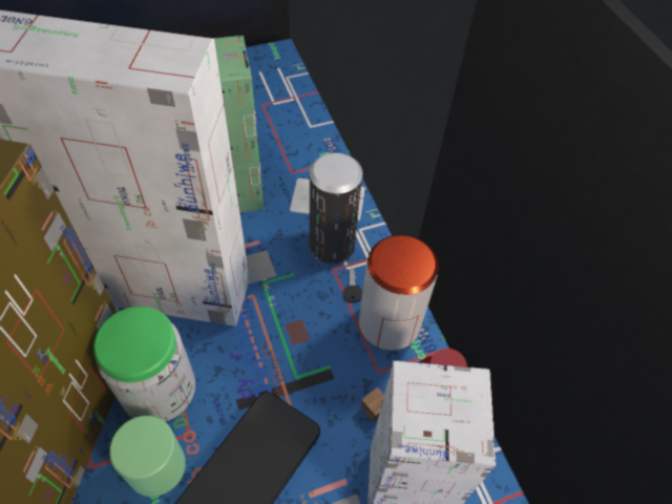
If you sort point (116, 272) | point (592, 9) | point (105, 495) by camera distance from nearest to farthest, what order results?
point (105, 495)
point (116, 272)
point (592, 9)

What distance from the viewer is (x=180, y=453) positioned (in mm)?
558

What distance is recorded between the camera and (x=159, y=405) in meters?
0.57

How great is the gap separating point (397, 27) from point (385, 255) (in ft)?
7.05

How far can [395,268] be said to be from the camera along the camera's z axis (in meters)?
0.57

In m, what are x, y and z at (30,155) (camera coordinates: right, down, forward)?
(-0.198, -0.062, 0.405)

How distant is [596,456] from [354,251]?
0.64 m

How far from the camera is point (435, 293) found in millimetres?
1572

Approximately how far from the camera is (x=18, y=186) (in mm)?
397

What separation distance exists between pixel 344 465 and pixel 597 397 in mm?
588

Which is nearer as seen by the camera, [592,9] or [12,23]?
[12,23]

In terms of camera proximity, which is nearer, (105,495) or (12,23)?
(12,23)

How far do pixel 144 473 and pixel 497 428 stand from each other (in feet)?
3.53

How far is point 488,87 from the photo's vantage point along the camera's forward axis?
106.8cm

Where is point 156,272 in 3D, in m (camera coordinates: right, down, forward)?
(-0.172, 0.020, 0.599)

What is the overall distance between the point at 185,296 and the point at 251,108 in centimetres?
20.0

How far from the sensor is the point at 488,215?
1.19 m

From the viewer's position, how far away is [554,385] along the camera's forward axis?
112.5cm

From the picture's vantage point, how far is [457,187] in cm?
128.9

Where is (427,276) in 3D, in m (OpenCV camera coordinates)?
(0.083, 0.022, 0.565)

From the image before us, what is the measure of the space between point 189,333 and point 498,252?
71.4 cm

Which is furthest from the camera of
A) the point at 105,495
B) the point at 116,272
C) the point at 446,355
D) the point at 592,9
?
the point at 592,9
